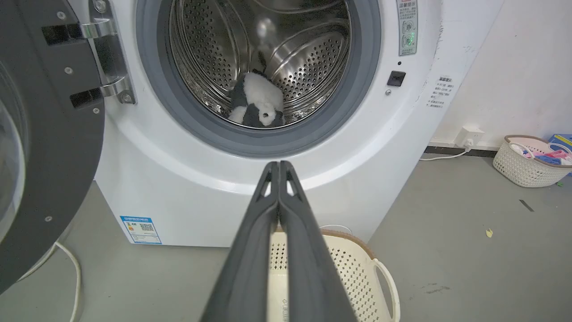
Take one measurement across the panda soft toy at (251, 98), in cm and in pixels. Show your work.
Physical size ≈ 14.0 cm
Edge pixels: (231, 98), (283, 98)
Apparent size = 283 - 231 = 52 px
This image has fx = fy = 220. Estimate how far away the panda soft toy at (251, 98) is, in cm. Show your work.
Depth = focal length · physical size / apparent size = 220 · 14.0 / 52 = 59.2 cm
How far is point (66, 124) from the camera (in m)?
0.26
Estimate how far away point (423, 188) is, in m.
0.85
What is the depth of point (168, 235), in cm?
51.7
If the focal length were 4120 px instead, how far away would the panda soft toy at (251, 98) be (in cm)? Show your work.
Depth = focal length · physical size / apparent size = 4120 · 14.0 / 52 = 1109.2 cm
